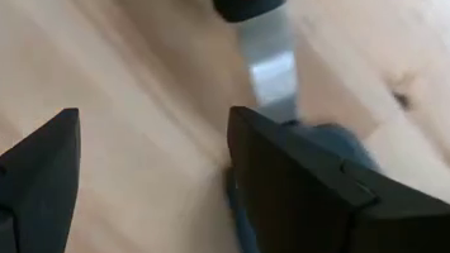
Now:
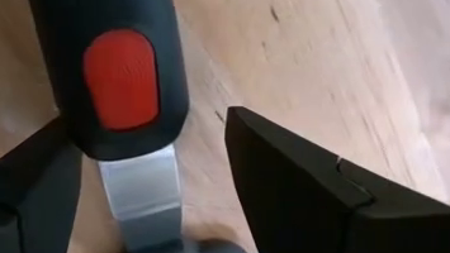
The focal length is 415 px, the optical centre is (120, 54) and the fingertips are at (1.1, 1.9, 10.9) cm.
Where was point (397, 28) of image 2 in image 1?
out of view
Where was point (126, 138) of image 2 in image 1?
[254, 0]
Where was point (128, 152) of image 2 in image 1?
[257, 10]
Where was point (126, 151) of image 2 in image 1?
[255, 9]
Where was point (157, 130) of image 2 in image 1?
out of view
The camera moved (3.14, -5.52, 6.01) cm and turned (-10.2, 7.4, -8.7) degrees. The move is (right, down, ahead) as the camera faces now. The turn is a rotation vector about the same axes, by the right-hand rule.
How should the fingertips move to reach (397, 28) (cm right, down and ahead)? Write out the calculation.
Same point in image 1: out of view, so can't triangulate
Depth by eye ≈ 12.1 cm
Right of the camera = (x − centre x) × depth / focal length = (397 − 120) × 12.1 / 415 = 8.1 cm
Down from the camera = (y − centre y) × depth / focal length = (28 − 54) × 12.1 / 415 = -0.8 cm
From the fingertips = (right, down, depth) − fingertips = (8.1, -0.8, 12.1) − (1.1, 1.9, 10.9) = (7.0, -2.7, 1.2) cm
Between the fingers? no
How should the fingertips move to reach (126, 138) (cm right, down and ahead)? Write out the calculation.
Same point in image 1: (254, 0)
Lens distortion: small
With the camera's turn undone = (254, 0) rotated by (10.2, -7.4, 8.7) degrees = (213, -57)
Disparity in y = -57 − 138 = -195 px
Pixels from centre = -57 − 54 = -111 px
Depth = (focal length × move down − pixels from centre × move ahead) / disparity = (415 × (-5.52) − (-111) × 6.01) / (-195) = (-2290.8 − (-667.11)) / (-195) = -1623.69 / (-195) = 8.3 cm
Right of the camera = (x − centre x) × depth / focal length = (126 − 120) × 8.3 / 415 = 0.1 cm
Down from the camera = (y − centre y) × depth / focal length = (138 − 54) × 8.3 / 415 = 1.7 cm
From the fingertips = (right, down, depth) − fingertips = (0.1, 1.7, 8.3) − (1.1, 1.9, 10.9) = (-1.0, -0.2, -2.6) cm
Between the fingers? maybe
